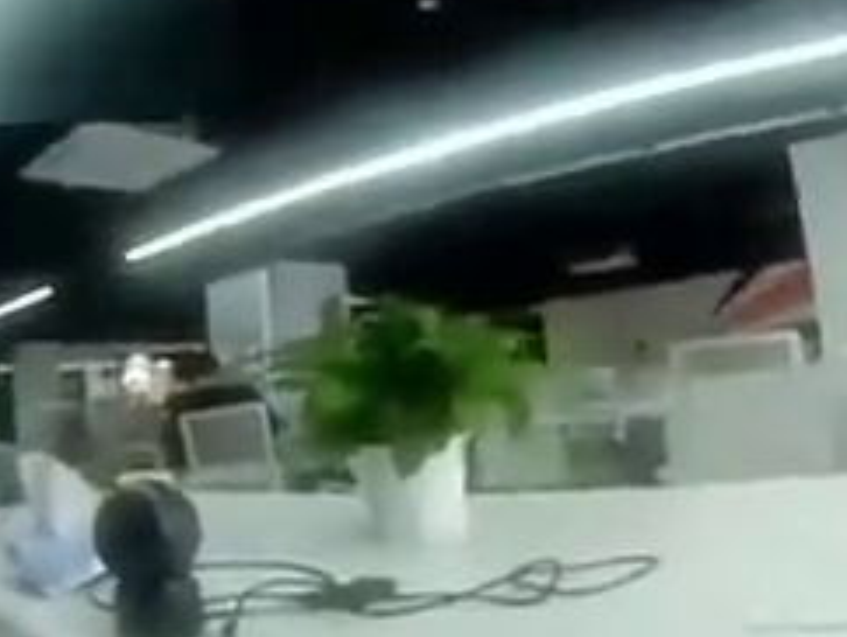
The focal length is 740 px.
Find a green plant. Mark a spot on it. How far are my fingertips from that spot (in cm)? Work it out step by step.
Where the fingertips would meet: at (501, 635), depth ≈ 12.8 cm
Green plant: at (400, 379), depth ≈ 88.4 cm
Forward = object depth − fingertip depth = 88.4 − 12.8 = 75.6 cm
Right of the fingertips ≈ -5.8 cm
Down from the fingertips ≈ 0.0 cm
Distance = √(forward² + right² + down²) = √(75.6² + (-5.8)² + 0.0²) = 75.8 cm
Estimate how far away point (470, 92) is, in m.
3.866
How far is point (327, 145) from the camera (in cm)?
429.3
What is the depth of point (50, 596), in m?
0.691
